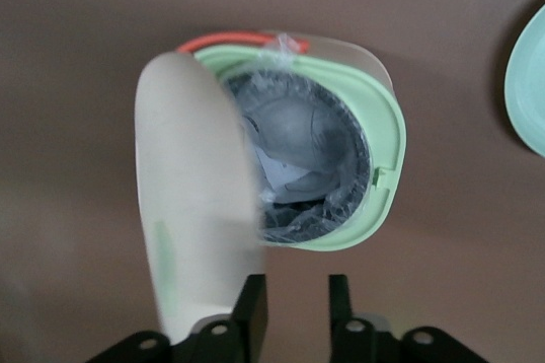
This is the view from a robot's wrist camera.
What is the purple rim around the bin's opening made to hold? The rim is light green, not purple.
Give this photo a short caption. Open lidded bin above a gripper
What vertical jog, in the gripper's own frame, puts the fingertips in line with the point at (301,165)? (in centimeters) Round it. 2 up
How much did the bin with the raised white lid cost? The photo doesn't show its price, so I can't tell.
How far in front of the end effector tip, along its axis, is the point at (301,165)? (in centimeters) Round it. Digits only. 15
